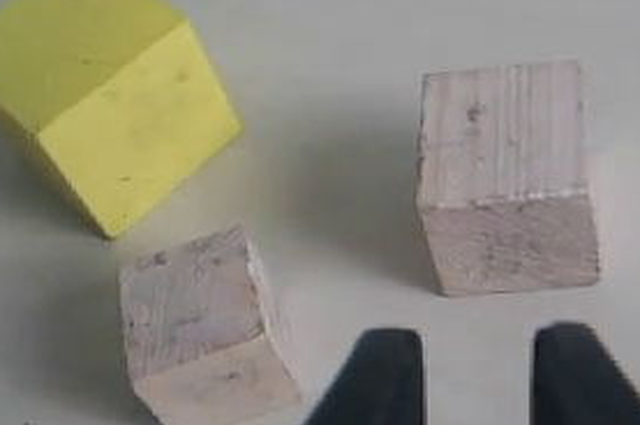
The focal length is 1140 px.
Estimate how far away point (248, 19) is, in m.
0.456
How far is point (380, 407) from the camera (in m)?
0.097
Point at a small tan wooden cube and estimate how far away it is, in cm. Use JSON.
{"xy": [202, 324], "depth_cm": 31.9}
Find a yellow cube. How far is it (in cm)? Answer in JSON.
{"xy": [88, 68], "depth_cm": 36.5}
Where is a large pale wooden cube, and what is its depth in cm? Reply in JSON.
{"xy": [504, 183], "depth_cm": 31.9}
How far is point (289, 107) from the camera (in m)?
0.422
